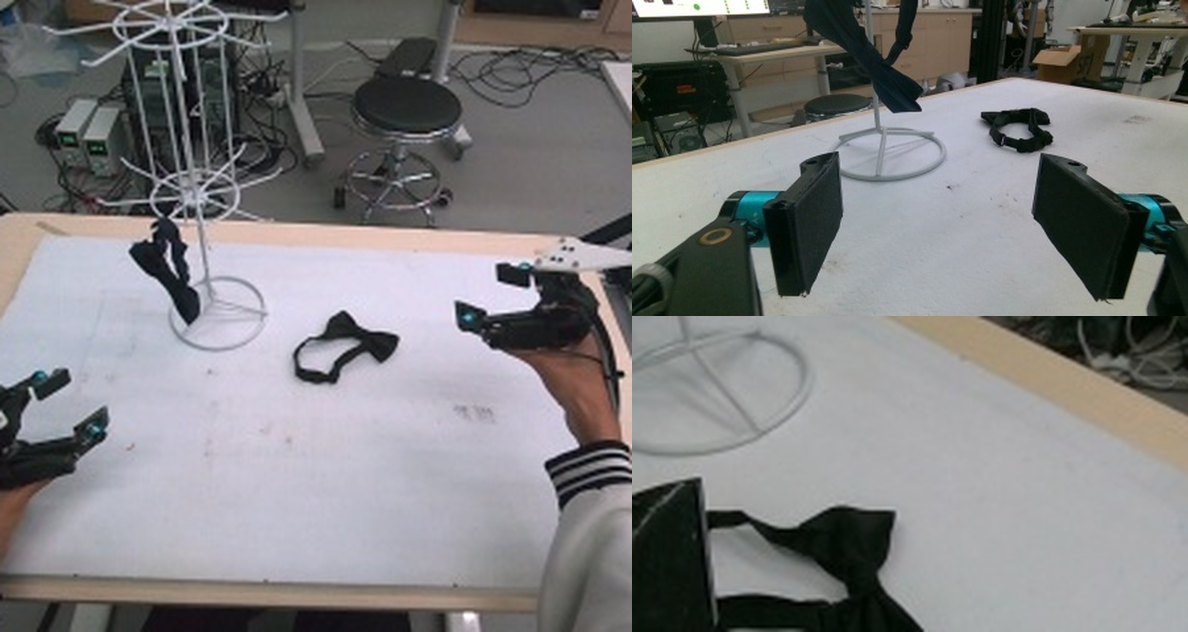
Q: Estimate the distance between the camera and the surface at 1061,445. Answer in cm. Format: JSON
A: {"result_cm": 38.0}
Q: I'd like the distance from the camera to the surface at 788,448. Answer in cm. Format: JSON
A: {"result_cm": 38.2}
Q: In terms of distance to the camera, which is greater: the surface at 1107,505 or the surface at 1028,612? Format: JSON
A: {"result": "surface at 1107,505"}
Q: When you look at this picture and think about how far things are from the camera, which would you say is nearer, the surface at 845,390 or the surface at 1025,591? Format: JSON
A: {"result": "surface at 1025,591"}
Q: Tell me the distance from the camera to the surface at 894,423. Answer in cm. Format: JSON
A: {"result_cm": 39.8}
